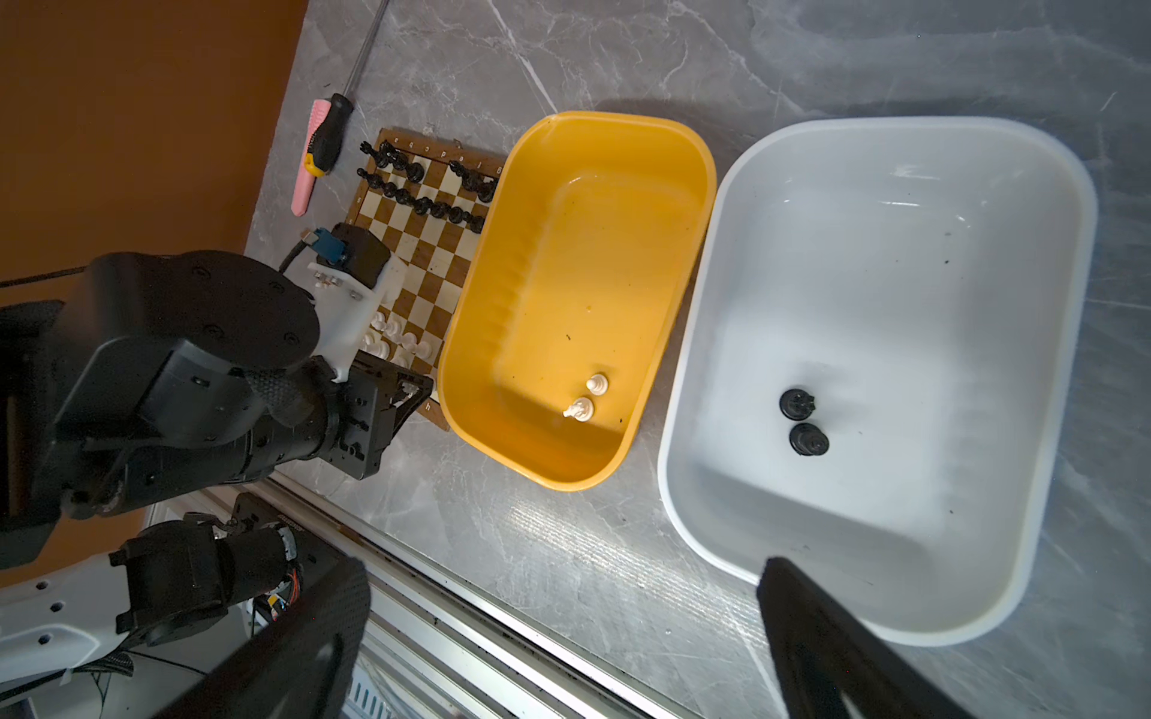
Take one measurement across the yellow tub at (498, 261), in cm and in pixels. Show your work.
True span ≈ 24.6 cm
Opposite edges: (514, 469), (632, 115)
Span in pixels = √((632 − 514)² + (469 − 115)²) = 373 px
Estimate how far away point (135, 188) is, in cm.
48.7
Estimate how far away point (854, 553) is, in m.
0.25
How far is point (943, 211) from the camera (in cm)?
24.9
